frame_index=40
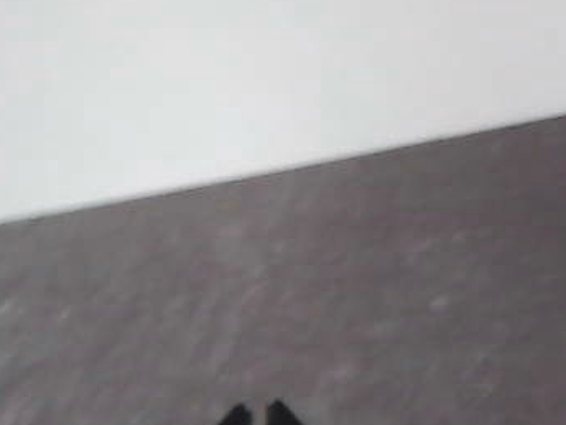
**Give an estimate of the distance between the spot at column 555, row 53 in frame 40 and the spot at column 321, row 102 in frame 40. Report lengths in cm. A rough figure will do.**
22

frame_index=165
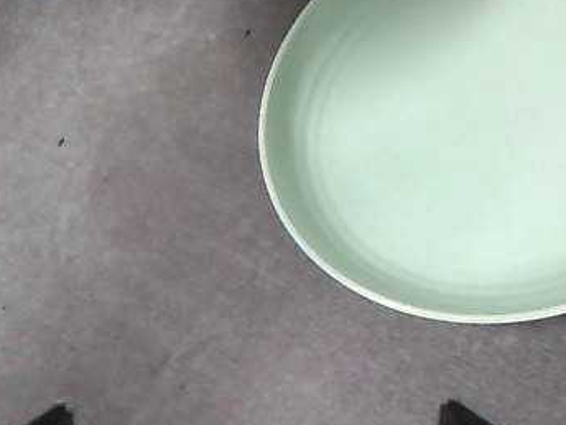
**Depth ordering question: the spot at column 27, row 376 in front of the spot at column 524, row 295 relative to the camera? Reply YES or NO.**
NO

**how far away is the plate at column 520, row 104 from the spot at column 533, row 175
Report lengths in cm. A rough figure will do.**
4

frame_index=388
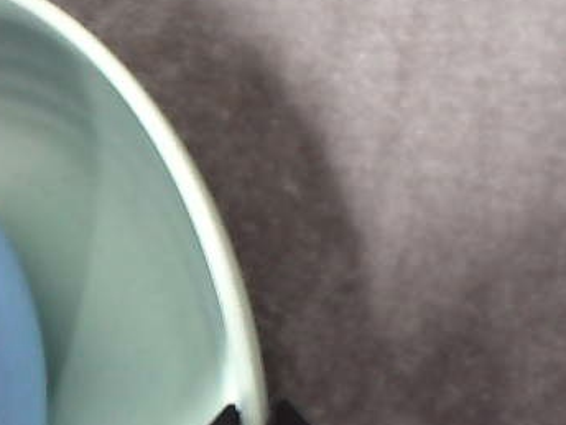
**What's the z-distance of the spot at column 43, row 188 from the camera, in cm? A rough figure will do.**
16

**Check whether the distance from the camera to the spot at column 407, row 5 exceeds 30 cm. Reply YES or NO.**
NO

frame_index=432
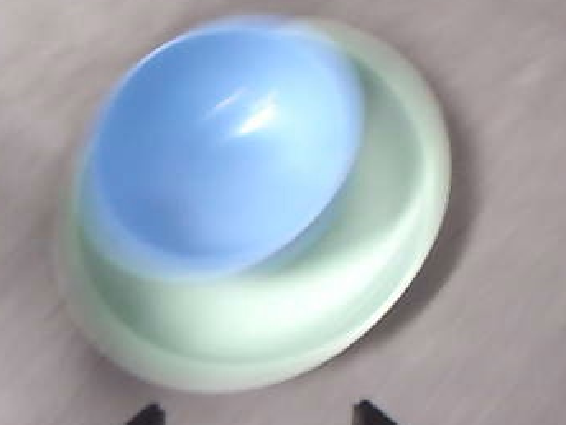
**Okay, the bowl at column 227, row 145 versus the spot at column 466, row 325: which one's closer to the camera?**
spot at column 466, row 325

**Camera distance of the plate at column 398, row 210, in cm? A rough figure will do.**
36

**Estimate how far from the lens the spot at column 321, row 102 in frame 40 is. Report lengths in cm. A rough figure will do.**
76

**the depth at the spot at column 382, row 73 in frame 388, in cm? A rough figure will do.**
14

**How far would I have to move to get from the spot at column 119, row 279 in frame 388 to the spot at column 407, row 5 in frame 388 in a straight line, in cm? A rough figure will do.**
8

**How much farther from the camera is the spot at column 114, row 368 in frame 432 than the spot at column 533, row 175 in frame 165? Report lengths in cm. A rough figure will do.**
6

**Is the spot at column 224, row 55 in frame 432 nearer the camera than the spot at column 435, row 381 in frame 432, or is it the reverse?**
spot at column 435, row 381 in frame 432

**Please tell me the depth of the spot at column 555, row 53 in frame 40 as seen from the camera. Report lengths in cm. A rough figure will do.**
70

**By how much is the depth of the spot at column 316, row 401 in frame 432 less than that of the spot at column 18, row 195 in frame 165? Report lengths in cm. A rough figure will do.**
7

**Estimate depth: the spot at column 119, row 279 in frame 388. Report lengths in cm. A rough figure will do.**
15

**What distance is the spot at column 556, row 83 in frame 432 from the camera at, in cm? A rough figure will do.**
38

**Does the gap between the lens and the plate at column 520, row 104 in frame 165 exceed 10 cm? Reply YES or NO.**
YES

